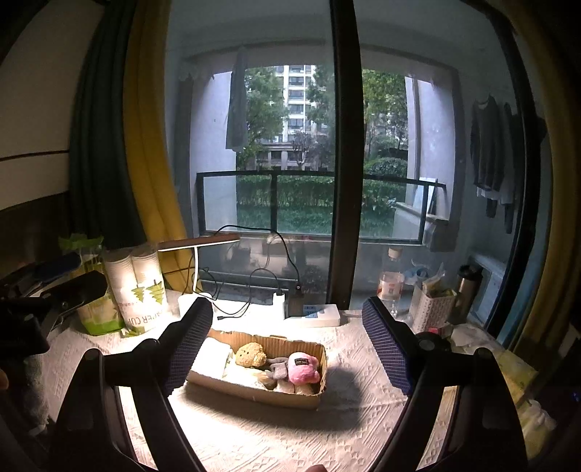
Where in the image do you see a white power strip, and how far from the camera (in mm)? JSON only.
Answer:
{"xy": [320, 314], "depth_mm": 565}

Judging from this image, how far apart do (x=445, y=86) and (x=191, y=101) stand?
92.6 cm

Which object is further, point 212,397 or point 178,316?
point 178,316

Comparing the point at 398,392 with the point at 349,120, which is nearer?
the point at 398,392

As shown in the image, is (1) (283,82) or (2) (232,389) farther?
(1) (283,82)

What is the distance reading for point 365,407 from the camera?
0.985 feet

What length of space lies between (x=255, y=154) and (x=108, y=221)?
0.493m

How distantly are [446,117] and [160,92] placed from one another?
36.93 inches

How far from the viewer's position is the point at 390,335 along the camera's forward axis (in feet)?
0.269

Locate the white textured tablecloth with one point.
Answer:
(291,436)

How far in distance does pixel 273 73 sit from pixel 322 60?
161 mm

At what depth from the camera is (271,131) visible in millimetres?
616

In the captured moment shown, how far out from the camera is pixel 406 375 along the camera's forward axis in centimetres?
6.3

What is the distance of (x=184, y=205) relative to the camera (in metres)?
0.680

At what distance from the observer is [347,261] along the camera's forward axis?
634 millimetres

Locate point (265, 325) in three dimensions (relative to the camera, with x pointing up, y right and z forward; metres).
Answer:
(-0.231, -0.055, 0.555)

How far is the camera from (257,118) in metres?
0.607

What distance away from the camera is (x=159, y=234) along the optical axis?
57.5 cm

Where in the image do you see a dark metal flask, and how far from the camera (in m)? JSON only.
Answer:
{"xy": [467, 287], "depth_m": 0.444}

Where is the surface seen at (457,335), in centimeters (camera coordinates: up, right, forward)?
(-24.5, 42.7, 40.0)
